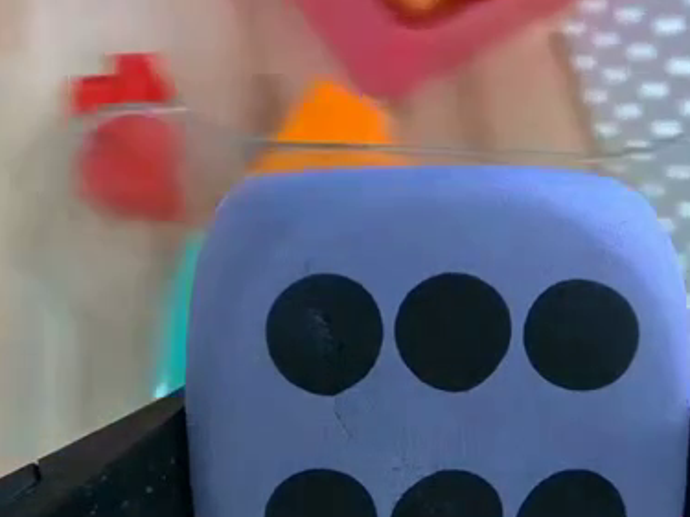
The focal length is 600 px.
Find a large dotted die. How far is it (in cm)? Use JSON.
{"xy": [442, 359], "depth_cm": 8.8}
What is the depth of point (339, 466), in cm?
8.9
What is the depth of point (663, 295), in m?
0.090
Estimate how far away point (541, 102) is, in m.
0.331
